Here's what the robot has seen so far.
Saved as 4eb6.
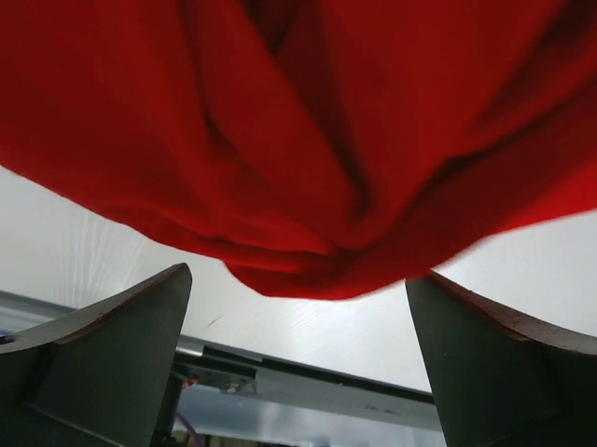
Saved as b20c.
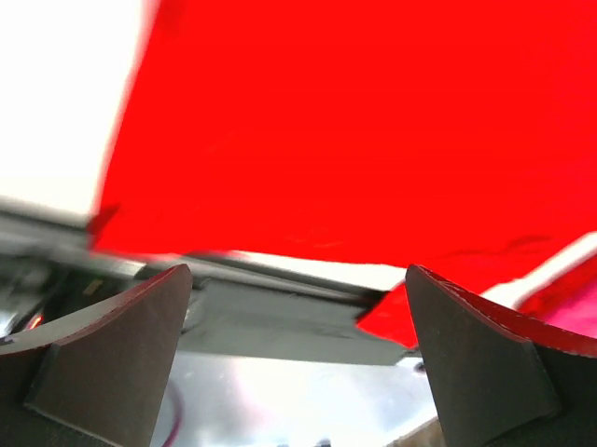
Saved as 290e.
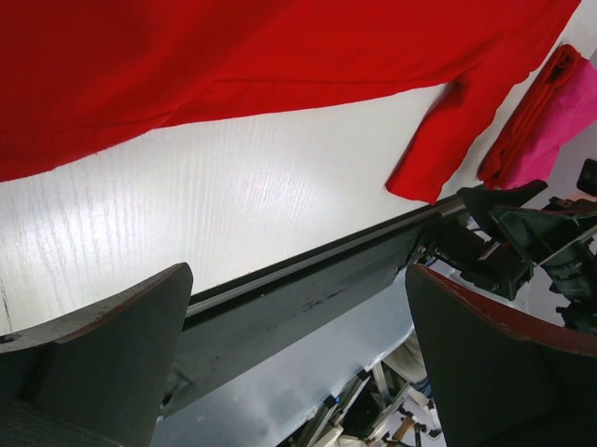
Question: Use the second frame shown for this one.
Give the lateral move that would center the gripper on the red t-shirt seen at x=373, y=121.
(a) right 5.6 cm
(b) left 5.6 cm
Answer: a

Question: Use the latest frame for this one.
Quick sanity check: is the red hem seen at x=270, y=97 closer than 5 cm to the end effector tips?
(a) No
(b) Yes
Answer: a

